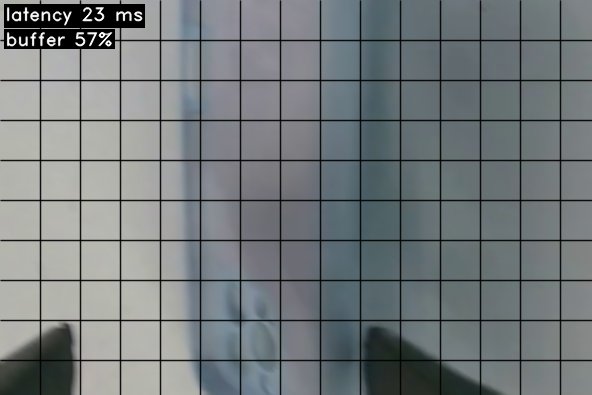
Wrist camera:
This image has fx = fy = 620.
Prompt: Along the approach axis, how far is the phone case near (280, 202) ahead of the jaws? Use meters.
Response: About 0.044 metres.

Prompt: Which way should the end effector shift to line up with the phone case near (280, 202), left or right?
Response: I'm going with right.

